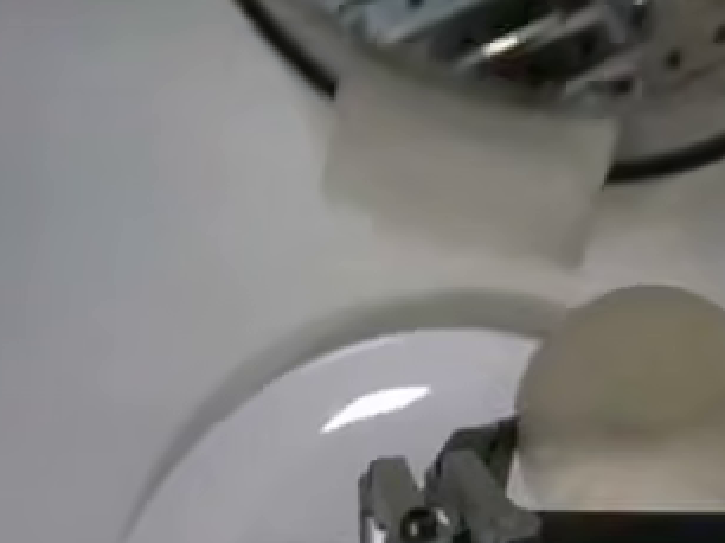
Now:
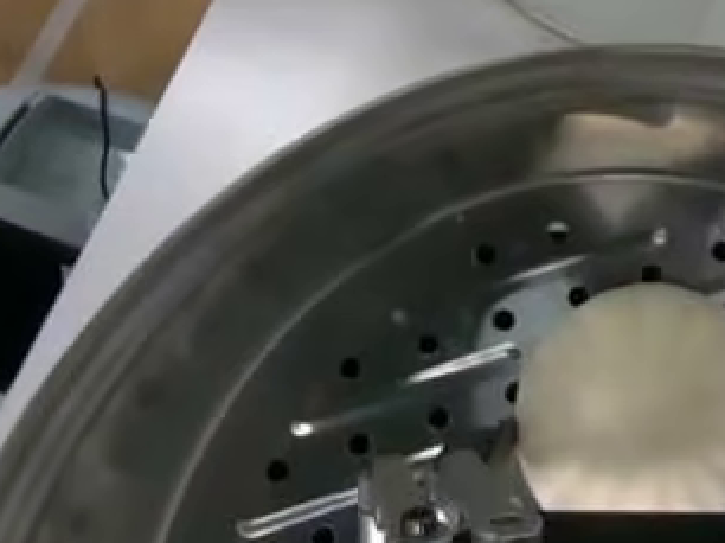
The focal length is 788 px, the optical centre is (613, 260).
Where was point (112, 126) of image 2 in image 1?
out of view
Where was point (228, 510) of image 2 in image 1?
out of view
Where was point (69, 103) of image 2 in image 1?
out of view
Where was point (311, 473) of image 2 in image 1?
out of view
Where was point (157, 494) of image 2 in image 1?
out of view
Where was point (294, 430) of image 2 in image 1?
out of view
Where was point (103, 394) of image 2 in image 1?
out of view
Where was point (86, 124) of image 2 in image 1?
out of view
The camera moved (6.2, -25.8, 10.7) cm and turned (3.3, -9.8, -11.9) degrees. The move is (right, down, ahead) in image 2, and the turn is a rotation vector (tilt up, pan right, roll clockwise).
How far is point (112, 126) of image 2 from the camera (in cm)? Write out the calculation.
In image 1: out of view, so can't triangulate
Depth by eye ≈ 99.2 cm
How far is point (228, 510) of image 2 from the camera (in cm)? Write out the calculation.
In image 1: out of view, so can't triangulate
Depth by eye ≈ 22.6 cm
